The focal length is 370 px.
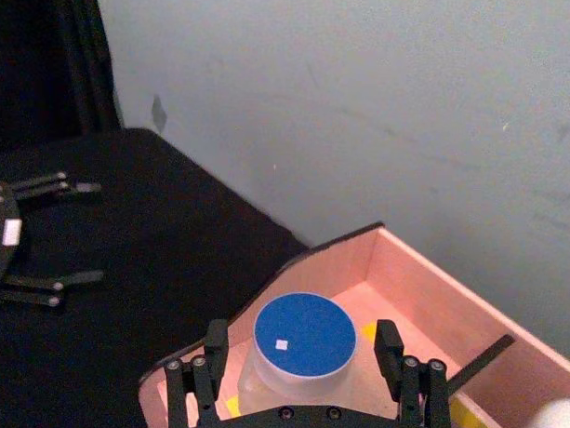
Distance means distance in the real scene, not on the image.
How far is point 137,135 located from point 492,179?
0.642 meters

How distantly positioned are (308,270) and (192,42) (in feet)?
1.347

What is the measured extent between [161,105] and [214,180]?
200 mm

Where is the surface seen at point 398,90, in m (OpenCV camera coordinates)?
(0.093, -0.101, 0.299)

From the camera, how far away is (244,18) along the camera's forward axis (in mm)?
414

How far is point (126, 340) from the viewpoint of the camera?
1.116ft

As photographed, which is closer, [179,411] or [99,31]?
[179,411]

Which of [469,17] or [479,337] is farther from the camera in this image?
[469,17]

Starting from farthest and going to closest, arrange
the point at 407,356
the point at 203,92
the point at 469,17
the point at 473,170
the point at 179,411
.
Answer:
the point at 203,92 → the point at 473,170 → the point at 469,17 → the point at 407,356 → the point at 179,411

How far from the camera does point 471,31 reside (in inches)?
9.54

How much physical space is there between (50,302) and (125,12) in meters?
0.604

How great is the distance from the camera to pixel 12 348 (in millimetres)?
327

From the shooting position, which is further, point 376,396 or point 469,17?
point 469,17

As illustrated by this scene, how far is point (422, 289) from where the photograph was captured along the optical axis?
0.249m

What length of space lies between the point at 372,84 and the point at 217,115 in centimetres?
28.0

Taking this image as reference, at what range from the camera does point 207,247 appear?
0.455 metres

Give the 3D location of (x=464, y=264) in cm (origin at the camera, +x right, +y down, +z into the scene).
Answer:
(15.2, 4.3, 30.9)

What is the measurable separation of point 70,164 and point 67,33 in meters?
0.301

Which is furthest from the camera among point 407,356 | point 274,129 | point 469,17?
point 274,129

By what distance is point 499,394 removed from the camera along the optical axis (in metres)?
0.219

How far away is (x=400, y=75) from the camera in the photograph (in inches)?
11.54

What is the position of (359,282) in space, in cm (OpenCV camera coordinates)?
(6.0, 5.5, 29.5)

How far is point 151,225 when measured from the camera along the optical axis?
1.590 ft
